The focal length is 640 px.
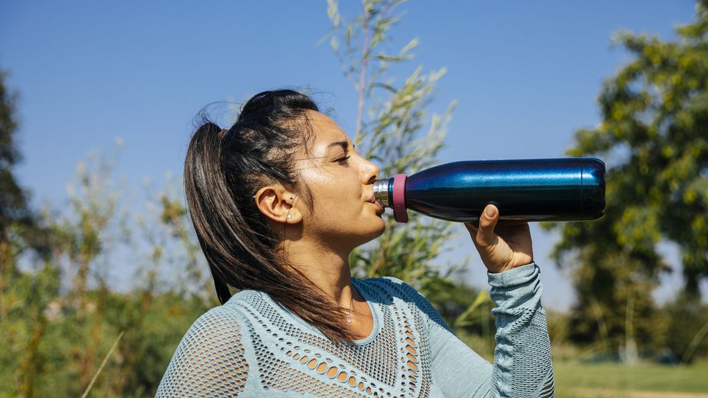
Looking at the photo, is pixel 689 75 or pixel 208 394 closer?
pixel 208 394

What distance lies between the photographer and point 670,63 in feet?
51.2

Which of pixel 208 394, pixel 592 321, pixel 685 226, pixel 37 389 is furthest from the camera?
pixel 592 321

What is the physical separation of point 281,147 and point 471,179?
55 centimetres

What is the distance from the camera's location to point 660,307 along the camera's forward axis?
3974 centimetres

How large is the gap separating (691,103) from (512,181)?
14.8m

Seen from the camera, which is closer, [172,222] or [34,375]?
[34,375]

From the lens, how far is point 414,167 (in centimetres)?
350

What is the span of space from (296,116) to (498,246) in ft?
2.37

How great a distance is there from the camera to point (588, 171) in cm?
170

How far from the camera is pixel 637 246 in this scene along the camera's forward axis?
1529cm

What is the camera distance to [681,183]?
47.5 ft

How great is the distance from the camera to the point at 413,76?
11.4ft

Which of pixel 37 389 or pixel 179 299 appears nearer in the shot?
pixel 37 389

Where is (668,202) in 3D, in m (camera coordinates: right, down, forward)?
(7.41, 0.09, 14.91)

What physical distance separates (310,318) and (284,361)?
0.16 m

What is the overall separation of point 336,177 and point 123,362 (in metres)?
4.21

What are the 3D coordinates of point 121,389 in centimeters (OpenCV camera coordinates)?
(-200, 164, 545)

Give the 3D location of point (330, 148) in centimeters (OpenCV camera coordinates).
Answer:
(-7, -15, 185)

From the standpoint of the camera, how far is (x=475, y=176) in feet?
5.85

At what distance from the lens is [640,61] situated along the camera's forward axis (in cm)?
1606

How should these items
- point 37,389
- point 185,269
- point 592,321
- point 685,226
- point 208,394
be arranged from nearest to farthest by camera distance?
point 208,394
point 37,389
point 185,269
point 685,226
point 592,321

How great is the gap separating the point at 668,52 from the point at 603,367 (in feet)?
30.6
